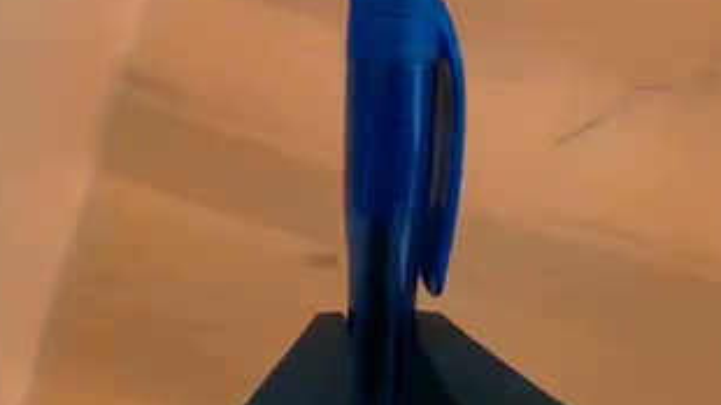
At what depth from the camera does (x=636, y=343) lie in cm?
16.6

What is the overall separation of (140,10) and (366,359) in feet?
0.325

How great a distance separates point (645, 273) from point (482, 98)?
0.170ft

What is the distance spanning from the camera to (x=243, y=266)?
0.520ft

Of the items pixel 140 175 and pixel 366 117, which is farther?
pixel 140 175

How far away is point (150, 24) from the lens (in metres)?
0.161

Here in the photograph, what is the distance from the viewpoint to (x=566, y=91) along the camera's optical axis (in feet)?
0.554

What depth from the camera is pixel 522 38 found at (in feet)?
0.554

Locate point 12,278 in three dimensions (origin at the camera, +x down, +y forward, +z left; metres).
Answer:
(0.016, 0.154, 0.073)

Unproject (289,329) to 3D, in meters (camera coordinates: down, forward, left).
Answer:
(0.027, 0.159, 0.015)

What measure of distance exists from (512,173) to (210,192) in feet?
0.214

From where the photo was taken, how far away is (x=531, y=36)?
16.9cm

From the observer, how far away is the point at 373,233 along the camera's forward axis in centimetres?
9.6

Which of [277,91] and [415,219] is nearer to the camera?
[415,219]

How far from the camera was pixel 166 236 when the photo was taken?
0.516ft
